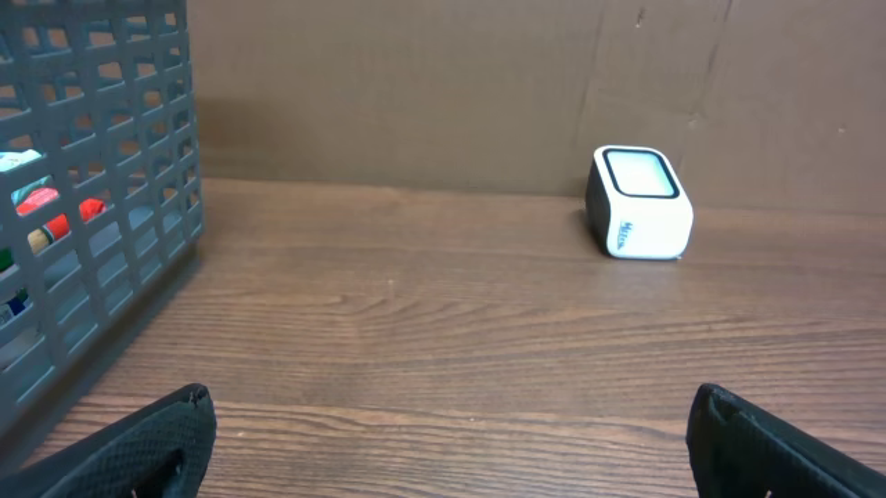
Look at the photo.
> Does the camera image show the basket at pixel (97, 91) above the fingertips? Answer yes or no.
Yes.
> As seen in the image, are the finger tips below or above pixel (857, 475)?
In the image, the finger tips are above pixel (857, 475).
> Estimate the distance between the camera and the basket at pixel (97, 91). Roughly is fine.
That's 0.25 m.
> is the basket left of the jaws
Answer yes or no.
Yes.
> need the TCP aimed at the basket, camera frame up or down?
Up, in its own frame.
